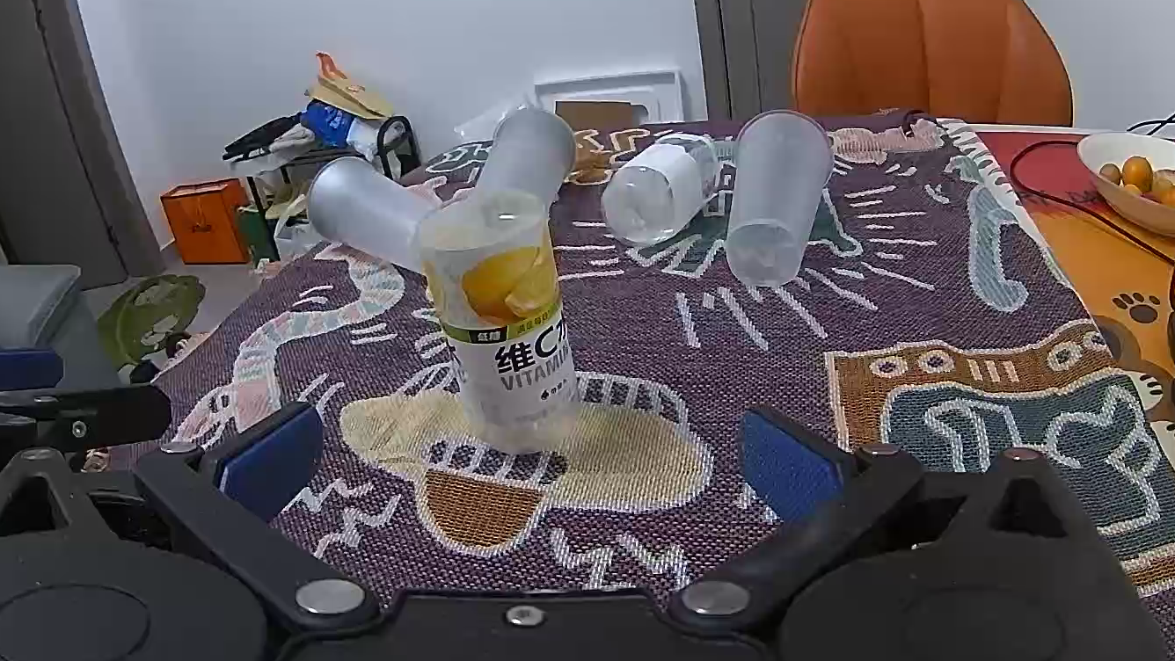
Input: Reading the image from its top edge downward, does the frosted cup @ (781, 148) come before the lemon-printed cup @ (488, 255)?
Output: yes
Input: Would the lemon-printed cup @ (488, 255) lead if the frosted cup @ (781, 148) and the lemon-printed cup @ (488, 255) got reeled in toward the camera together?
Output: yes
